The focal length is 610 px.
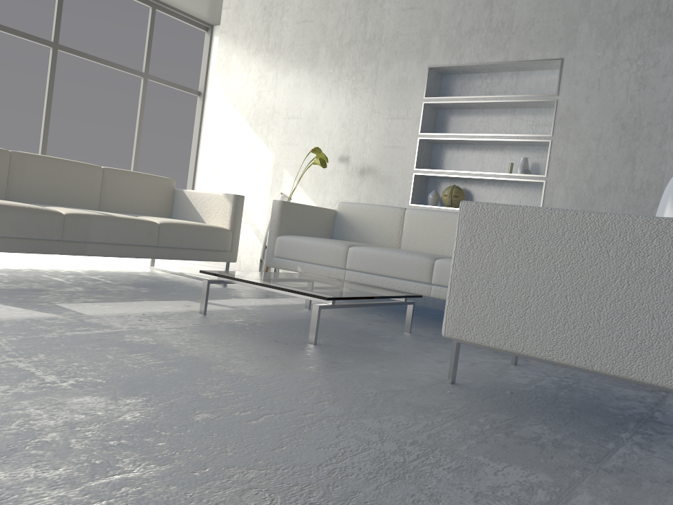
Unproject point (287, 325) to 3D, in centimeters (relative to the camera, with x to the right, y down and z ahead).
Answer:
(-22, 32, 272)

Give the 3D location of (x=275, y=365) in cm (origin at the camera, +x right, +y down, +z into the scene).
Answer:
(-19, 36, 194)

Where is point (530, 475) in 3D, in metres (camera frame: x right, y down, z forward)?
(0.40, 0.46, 1.27)

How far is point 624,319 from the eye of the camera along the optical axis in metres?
1.64

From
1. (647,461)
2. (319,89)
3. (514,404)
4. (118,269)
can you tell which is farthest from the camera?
(319,89)

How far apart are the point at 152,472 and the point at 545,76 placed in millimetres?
3757

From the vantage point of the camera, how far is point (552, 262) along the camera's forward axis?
1.75m

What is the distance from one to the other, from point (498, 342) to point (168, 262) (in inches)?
148

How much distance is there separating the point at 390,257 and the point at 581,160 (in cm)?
132

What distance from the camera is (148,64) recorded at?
619 cm

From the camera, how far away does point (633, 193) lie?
11.4 feet

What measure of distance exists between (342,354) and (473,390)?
0.52m

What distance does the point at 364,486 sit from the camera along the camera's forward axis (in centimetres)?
110

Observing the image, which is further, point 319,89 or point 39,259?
point 319,89

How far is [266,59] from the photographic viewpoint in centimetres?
521

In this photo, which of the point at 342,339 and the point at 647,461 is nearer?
the point at 647,461

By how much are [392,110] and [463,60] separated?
0.61 metres

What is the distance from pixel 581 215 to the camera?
1.71m

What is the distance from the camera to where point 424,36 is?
14.2 feet

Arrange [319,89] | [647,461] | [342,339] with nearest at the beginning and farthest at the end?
[647,461] → [342,339] → [319,89]

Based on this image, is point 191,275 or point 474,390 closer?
point 474,390

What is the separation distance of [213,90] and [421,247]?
8.95 feet

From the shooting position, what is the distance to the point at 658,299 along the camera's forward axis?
1591mm
